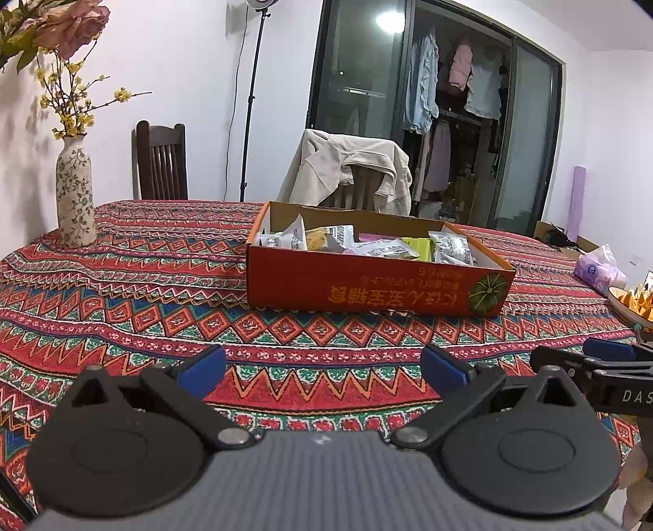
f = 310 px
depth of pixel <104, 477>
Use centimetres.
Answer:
It's about 3.6 centimetres away.
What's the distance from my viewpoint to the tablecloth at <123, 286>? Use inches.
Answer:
Roughly 12.3 inches from the viewpoint.
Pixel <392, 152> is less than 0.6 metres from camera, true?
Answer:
No.
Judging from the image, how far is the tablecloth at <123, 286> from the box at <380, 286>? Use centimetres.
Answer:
Estimated: 30.2 centimetres.
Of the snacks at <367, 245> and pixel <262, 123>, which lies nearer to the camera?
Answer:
The snacks at <367, 245> sits closer.
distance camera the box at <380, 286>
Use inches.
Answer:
Depth: 12.5 inches.
